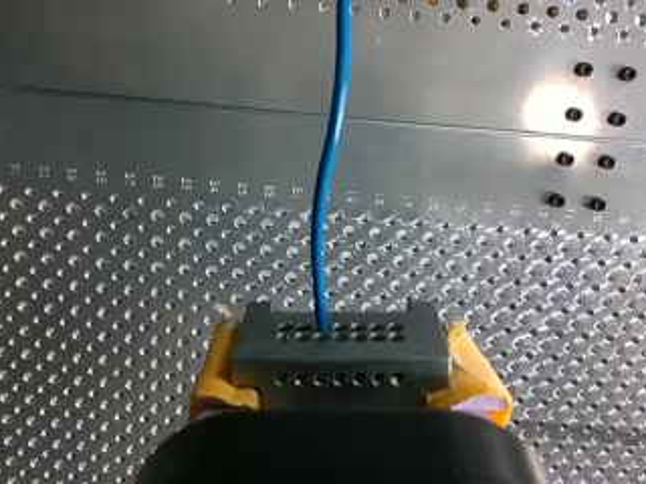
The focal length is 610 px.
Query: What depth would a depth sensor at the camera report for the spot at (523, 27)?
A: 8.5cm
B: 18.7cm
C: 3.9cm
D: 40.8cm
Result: D
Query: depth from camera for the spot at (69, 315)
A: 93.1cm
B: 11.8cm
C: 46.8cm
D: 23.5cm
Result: C
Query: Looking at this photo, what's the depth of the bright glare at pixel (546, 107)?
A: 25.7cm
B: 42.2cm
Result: B
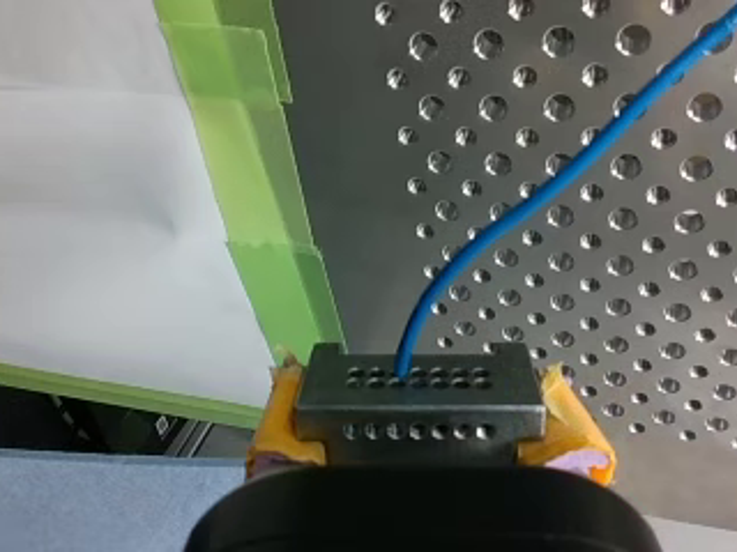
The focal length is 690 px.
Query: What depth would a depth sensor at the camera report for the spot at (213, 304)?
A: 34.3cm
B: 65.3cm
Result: A
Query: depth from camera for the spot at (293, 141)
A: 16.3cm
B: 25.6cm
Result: B
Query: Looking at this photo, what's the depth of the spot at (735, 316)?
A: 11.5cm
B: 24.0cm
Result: B
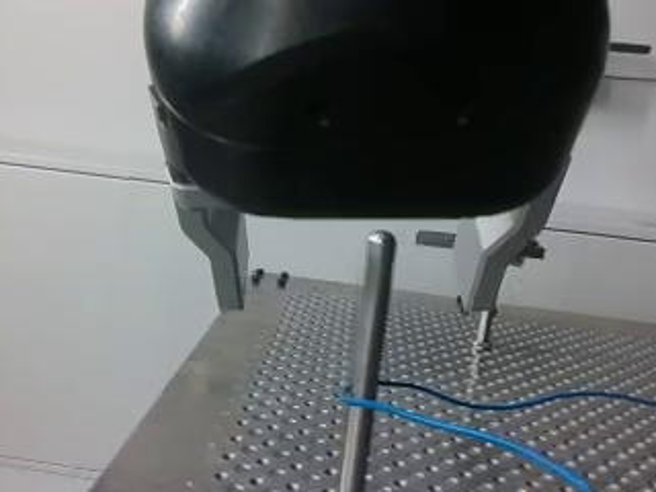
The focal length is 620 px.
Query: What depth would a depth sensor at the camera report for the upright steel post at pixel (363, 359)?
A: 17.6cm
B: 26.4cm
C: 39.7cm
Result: B
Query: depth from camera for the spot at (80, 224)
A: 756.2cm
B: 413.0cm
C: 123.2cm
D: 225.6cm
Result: C
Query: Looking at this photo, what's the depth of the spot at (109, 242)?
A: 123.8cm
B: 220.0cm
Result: A
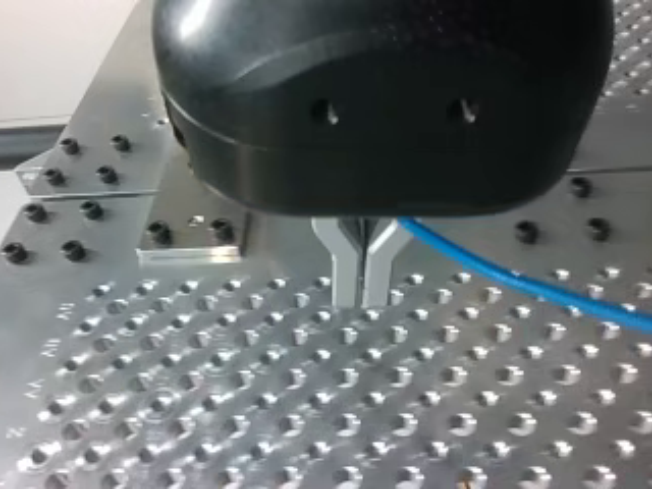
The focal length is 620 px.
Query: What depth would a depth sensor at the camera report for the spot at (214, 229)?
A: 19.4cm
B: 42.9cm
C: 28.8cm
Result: C
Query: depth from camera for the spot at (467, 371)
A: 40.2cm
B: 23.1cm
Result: B
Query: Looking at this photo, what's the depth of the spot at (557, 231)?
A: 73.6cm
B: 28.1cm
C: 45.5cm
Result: B
